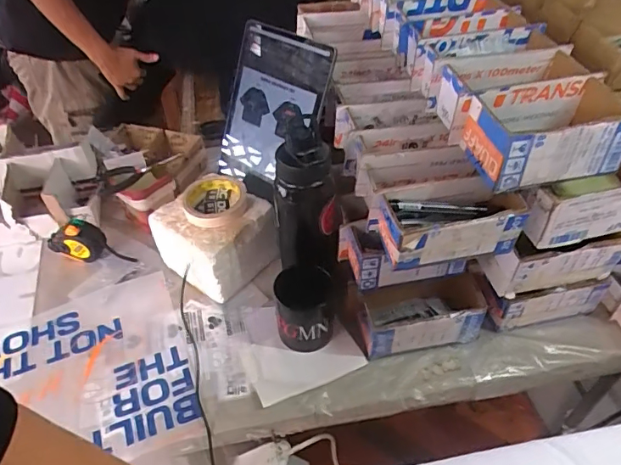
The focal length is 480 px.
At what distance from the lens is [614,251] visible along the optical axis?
60.6 cm

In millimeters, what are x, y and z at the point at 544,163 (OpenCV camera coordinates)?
(250, -74, 515)

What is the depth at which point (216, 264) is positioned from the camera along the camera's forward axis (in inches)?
26.39

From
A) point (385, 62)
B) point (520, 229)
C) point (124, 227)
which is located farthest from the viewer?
point (124, 227)

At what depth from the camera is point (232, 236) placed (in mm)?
680

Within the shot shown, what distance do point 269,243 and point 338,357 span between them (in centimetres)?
21.0

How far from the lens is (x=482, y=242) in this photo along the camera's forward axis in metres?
0.556

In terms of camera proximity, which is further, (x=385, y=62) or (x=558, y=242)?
(x=385, y=62)

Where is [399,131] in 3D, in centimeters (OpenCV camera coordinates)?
(11.7, -13.4, 63.8)

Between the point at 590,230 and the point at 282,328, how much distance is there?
408 mm

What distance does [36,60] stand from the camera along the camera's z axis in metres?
1.243

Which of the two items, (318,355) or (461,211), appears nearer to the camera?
(461,211)

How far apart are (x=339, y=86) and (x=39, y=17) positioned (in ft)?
2.754

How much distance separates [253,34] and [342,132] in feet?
0.607

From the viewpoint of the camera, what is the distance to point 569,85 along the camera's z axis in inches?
22.25

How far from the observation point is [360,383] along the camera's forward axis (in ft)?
2.084

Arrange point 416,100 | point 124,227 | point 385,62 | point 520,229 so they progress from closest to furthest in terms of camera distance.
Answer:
point 520,229 → point 416,100 → point 385,62 → point 124,227

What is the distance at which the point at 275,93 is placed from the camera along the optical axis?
69.5cm

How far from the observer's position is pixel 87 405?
2.045ft

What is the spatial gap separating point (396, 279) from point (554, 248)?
19.6cm

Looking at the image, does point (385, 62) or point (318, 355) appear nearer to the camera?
point (318, 355)

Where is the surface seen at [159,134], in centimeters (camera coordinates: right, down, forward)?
(-29.4, -19.1, 94.2)

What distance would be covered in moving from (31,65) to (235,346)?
40.99 inches
